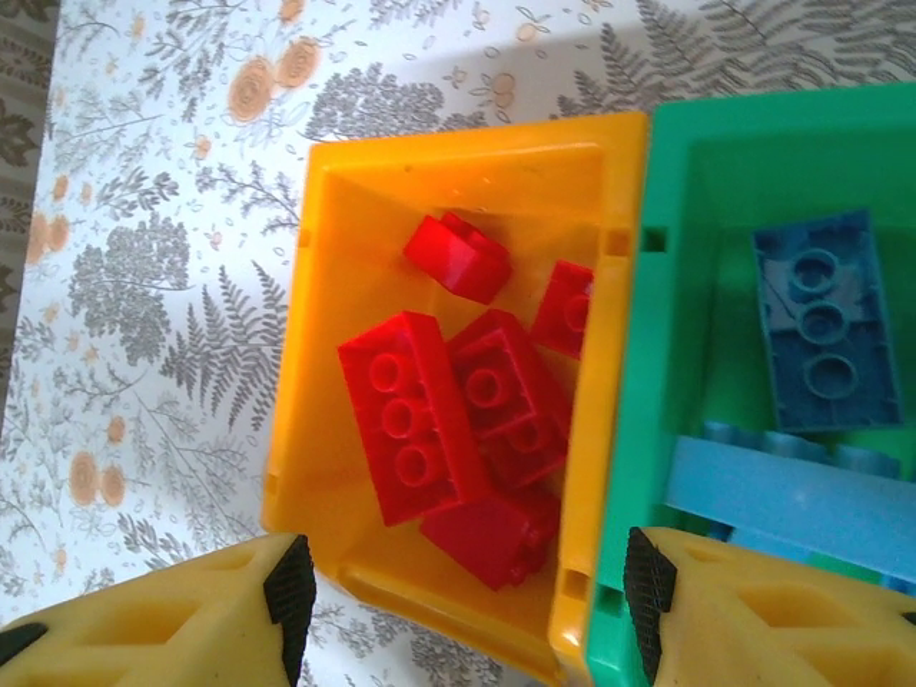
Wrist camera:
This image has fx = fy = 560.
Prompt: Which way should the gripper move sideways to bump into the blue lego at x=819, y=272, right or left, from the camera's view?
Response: right

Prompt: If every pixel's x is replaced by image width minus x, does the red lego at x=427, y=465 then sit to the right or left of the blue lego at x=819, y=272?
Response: right

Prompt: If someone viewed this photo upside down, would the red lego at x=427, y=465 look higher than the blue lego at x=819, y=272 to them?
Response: yes

